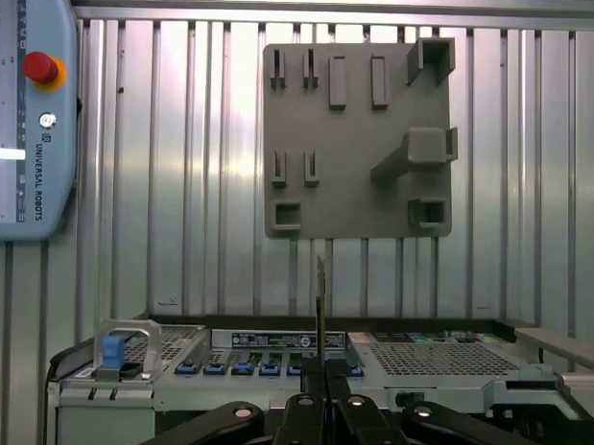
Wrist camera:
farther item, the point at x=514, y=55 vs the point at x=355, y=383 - The point at x=514, y=55
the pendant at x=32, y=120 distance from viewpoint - 15 in
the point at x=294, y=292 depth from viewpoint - 17 in
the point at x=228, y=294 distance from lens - 17 in
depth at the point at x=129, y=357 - 12 in
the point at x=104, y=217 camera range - 17 in
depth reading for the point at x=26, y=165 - 15 in
